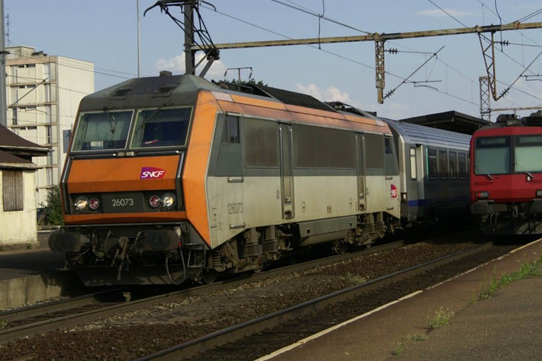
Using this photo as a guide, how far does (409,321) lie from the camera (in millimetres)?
9925

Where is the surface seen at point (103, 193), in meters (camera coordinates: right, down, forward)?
(-2.63, 0.20, 13.46)

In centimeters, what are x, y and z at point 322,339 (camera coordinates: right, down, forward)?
(56, 172, 914)

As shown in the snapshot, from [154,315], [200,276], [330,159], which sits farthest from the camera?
[330,159]

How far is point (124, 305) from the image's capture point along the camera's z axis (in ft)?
41.6

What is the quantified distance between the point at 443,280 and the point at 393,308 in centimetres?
374

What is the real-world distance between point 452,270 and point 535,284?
164 inches

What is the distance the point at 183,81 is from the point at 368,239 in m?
8.22

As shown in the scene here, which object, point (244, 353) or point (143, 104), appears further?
point (143, 104)

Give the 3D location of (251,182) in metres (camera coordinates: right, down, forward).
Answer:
(-0.32, 0.03, 14.36)

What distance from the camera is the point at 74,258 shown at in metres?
13.6

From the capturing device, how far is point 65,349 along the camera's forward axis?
30.9ft

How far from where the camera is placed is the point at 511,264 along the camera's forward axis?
15.7m

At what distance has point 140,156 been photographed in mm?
13230

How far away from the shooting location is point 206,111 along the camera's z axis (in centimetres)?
1319

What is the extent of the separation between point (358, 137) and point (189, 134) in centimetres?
705

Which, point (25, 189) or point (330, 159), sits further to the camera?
point (25, 189)

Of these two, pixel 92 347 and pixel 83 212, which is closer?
pixel 92 347

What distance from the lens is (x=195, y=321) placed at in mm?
11236

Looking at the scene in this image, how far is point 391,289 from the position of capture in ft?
45.8

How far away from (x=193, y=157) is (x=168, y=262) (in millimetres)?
1720

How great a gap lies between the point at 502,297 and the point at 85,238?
640 cm

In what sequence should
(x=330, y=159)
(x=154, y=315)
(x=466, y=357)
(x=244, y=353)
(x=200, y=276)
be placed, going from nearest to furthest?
(x=466, y=357) < (x=244, y=353) < (x=154, y=315) < (x=200, y=276) < (x=330, y=159)
